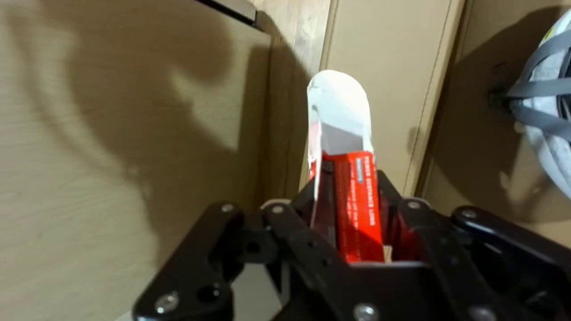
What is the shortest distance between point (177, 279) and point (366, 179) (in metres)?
0.091

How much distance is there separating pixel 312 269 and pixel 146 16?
2.185 ft

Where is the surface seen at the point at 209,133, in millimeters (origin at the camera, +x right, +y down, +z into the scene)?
(-207, -73, 871)

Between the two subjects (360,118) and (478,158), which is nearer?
(360,118)

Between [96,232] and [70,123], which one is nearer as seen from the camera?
[70,123]

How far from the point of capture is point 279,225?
0.111 metres

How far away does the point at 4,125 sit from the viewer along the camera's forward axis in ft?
1.481

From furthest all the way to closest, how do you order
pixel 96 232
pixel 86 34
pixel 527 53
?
pixel 96 232, pixel 86 34, pixel 527 53

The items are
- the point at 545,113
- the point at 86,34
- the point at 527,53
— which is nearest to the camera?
the point at 545,113

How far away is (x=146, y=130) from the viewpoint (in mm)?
676

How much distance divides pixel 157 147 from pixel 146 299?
0.684m

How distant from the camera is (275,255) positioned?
0.382 ft

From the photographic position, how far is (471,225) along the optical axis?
113 mm

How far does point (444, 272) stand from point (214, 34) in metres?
0.821

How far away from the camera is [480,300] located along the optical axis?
7.2 cm

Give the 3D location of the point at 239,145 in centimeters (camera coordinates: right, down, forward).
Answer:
(-14.9, -4.9, 101.9)

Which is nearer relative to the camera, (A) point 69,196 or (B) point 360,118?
(B) point 360,118

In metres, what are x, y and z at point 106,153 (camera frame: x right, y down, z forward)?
(-0.334, -0.014, 0.605)

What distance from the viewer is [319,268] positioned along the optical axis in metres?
0.086

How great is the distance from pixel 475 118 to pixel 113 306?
0.776m

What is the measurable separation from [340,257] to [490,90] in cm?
39.1

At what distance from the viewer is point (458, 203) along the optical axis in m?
0.482

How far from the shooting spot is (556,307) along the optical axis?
9.0cm
